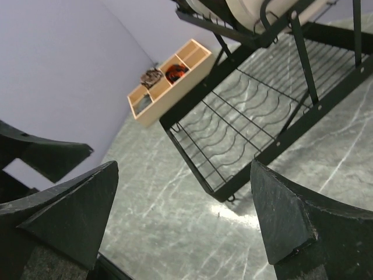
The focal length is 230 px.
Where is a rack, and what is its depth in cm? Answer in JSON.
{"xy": [280, 151], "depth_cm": 41.7}
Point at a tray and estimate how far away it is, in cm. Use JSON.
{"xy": [179, 88], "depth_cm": 70.7}
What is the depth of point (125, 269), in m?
0.508
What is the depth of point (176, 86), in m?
0.700
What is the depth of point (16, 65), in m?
0.642
